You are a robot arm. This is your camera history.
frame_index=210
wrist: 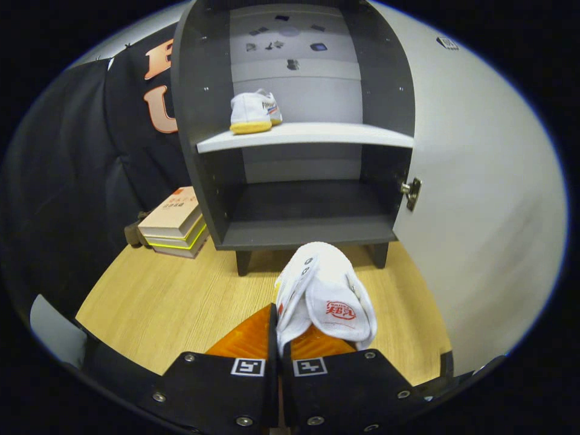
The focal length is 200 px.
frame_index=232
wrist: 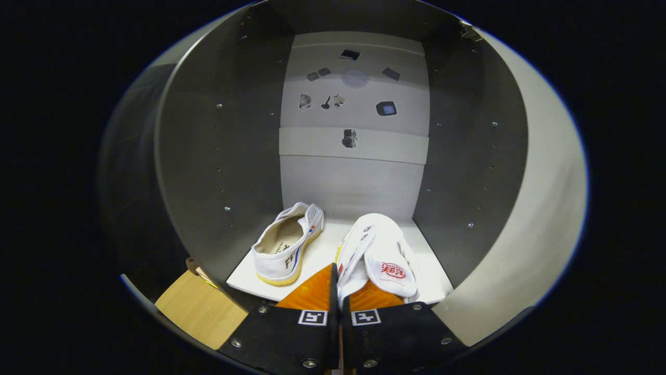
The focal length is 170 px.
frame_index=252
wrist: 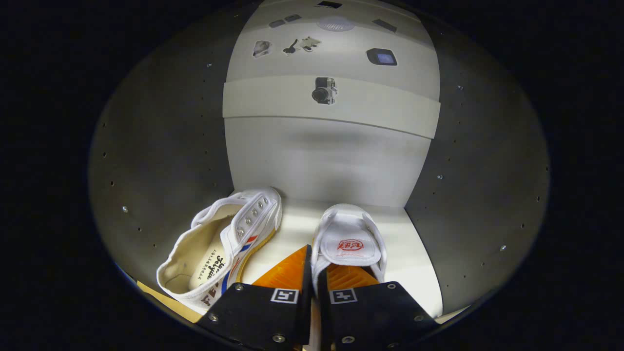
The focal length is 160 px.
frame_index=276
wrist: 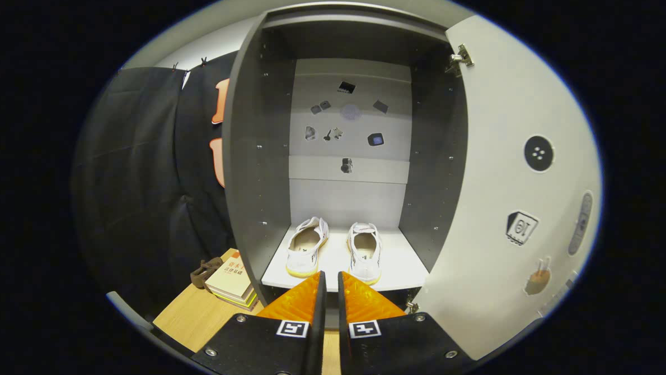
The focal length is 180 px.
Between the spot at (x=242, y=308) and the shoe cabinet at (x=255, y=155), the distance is 58 centimetres.
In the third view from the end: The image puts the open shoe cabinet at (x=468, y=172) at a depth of 20 centimetres.
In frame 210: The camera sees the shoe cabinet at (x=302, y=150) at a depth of 52 centimetres.
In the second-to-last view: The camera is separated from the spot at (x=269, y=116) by 21 centimetres.
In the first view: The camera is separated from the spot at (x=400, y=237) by 31 centimetres.
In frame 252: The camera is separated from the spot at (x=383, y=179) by 25 centimetres.
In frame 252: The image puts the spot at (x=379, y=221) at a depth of 26 centimetres.
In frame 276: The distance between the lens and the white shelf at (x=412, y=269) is 34 centimetres.
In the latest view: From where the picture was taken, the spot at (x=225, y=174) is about 22 centimetres away.
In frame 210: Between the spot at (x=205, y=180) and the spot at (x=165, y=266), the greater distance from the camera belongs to the spot at (x=165, y=266).
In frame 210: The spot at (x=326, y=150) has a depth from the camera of 52 centimetres.
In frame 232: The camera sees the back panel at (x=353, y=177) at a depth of 39 centimetres.
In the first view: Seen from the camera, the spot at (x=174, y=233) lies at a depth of 43 centimetres.
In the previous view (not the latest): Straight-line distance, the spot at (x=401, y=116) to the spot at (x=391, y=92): 4 centimetres.
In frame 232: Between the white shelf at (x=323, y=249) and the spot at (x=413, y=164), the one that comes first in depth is the white shelf at (x=323, y=249).
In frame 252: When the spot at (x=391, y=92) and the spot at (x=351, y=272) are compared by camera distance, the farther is the spot at (x=391, y=92).
